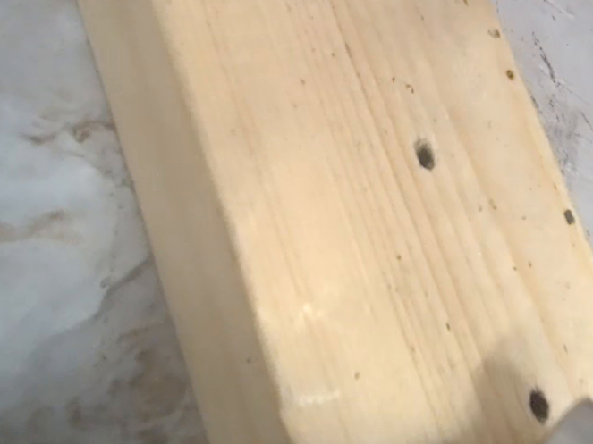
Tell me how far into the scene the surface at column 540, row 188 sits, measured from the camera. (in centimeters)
12.2 cm
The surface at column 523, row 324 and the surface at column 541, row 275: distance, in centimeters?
1.2 cm
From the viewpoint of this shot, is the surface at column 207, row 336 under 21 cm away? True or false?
true
